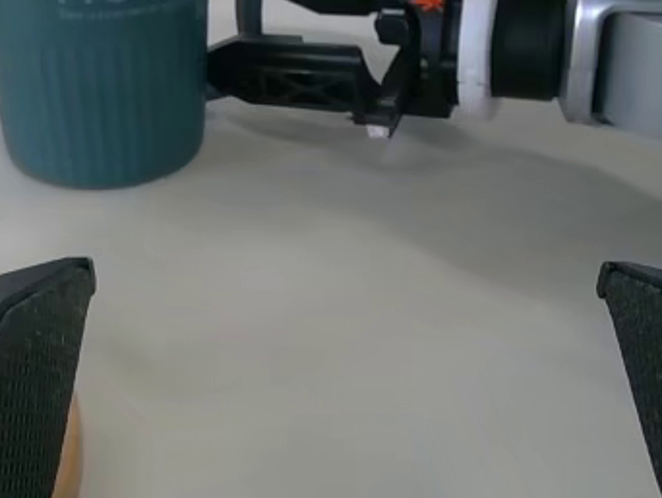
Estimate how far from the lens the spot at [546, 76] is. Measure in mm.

Somewhere near 267 mm.

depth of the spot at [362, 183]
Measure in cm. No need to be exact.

Depth: 28 cm.

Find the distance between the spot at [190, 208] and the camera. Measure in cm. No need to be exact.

It's about 26 cm away.

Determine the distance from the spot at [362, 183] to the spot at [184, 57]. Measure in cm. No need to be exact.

Around 8 cm, point to point.

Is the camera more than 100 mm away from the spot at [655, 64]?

Yes

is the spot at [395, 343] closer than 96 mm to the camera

No

